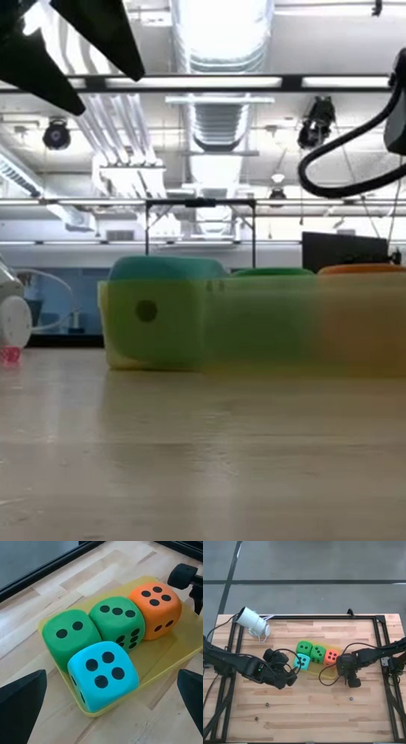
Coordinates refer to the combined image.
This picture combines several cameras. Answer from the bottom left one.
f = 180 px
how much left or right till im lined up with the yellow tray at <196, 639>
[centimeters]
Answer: Right 19.1 centimetres
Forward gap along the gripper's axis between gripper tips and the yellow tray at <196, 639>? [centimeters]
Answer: 25.2 centimetres
